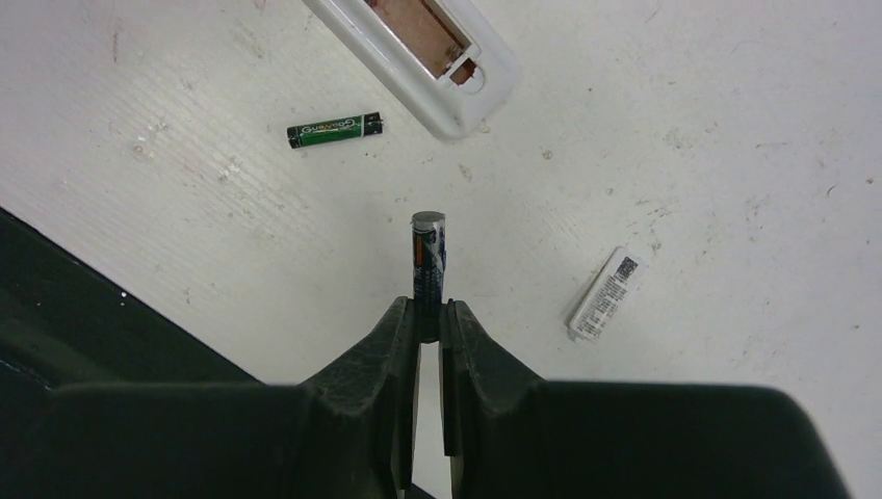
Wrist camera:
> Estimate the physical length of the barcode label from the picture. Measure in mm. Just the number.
57
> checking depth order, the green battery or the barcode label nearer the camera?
green battery
